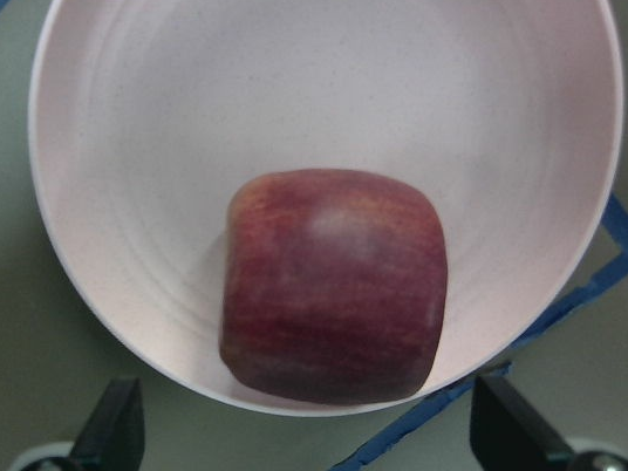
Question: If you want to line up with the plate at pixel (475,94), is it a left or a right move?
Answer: Right.

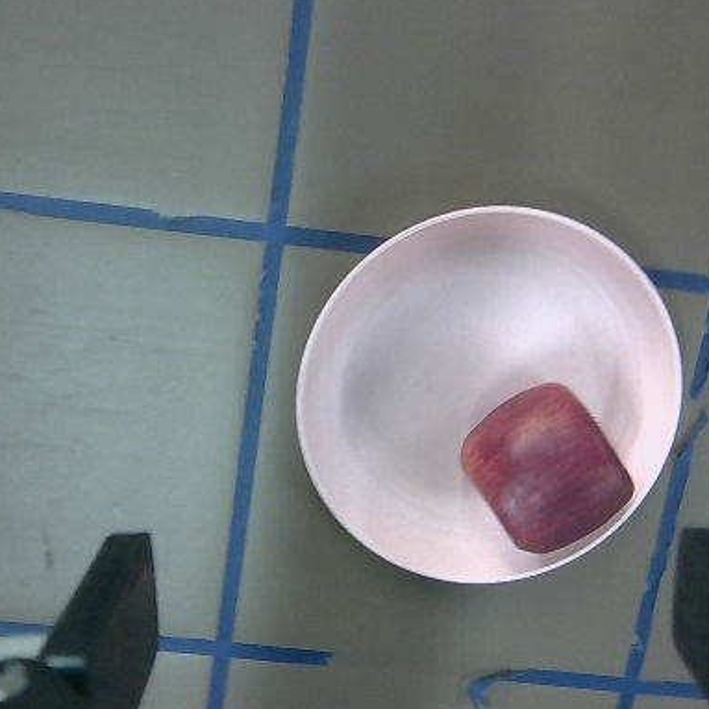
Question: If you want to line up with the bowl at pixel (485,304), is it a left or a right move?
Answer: Right.

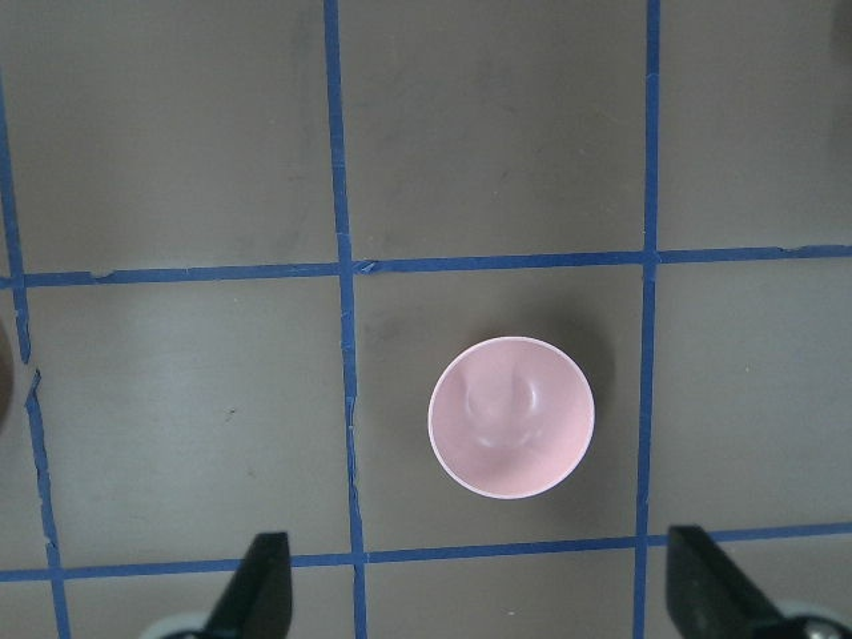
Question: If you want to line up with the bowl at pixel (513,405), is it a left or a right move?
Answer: Right.

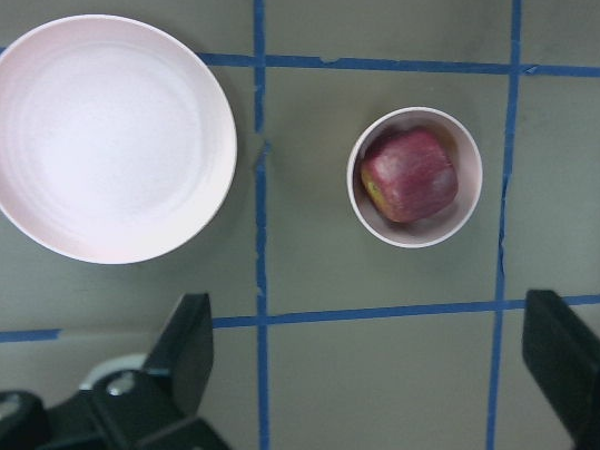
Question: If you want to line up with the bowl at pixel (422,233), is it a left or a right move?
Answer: Right.

